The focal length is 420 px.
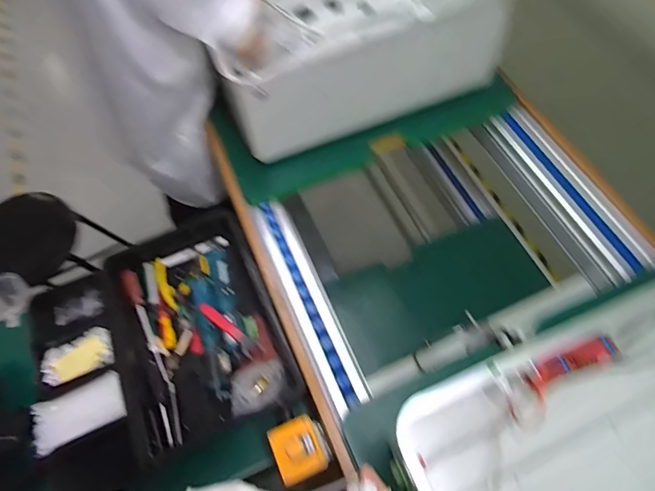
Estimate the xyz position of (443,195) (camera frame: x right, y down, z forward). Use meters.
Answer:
(0.342, -0.147, 1.235)

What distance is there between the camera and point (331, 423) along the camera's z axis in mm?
700

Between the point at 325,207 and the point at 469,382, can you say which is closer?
the point at 469,382

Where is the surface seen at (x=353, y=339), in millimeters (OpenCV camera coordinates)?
(73, 266, 1188)

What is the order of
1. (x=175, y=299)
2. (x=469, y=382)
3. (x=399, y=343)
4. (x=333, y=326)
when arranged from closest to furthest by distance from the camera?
(x=469, y=382)
(x=333, y=326)
(x=175, y=299)
(x=399, y=343)

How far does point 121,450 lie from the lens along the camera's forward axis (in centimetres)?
72.8

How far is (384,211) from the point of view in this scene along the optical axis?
51.28 inches

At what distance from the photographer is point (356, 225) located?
1320 millimetres

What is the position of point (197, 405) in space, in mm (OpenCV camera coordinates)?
(-240, 296, 776)

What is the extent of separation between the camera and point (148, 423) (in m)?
0.75

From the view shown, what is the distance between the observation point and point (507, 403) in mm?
646

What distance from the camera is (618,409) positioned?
0.64 meters

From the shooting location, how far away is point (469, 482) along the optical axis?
0.60 metres

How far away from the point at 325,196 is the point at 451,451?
2.801 feet

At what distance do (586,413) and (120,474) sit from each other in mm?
768

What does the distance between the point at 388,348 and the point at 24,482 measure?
0.83 meters

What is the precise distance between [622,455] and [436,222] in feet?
2.48

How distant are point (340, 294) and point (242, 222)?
1.408 feet

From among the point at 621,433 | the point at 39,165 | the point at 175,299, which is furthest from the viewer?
the point at 39,165

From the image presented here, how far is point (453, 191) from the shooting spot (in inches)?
48.74

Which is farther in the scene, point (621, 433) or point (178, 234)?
point (178, 234)

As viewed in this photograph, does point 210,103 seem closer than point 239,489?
No

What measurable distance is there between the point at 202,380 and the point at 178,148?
1.797 feet
